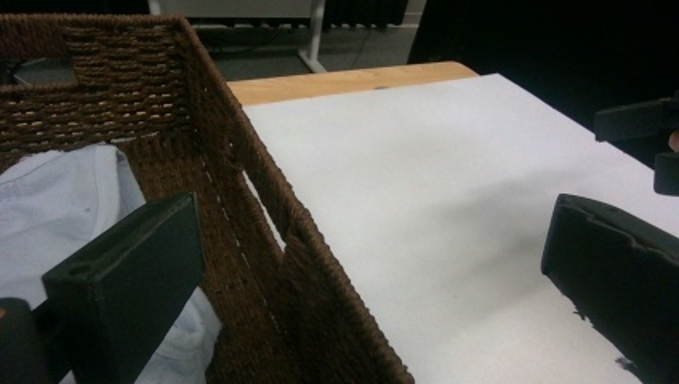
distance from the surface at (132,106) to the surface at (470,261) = 33.6 centimetres
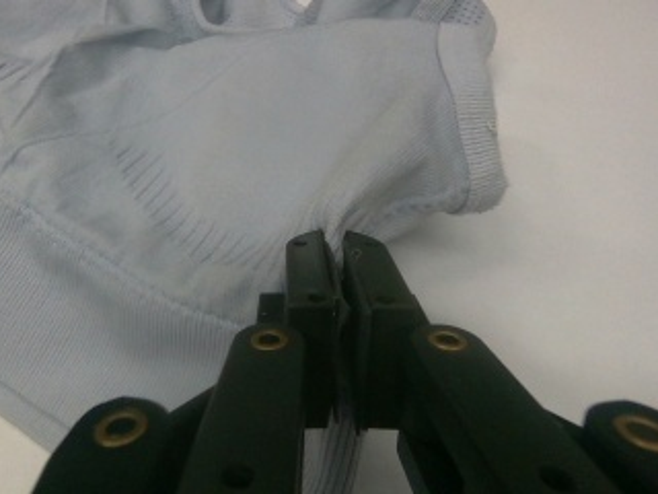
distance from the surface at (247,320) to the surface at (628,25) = 30.5 centimetres
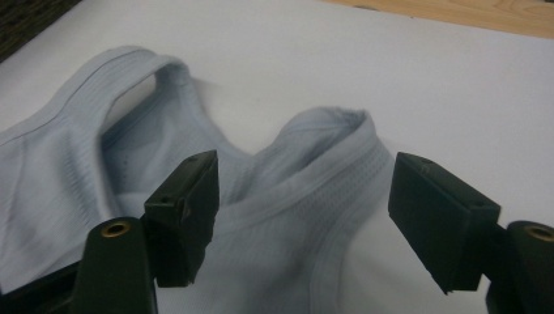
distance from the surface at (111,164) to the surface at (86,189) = 2.8 centimetres
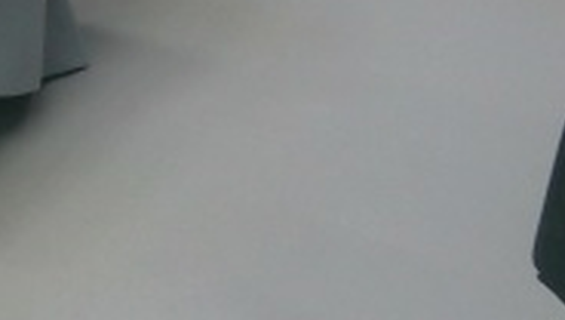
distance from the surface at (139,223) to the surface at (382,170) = 9.4 centimetres
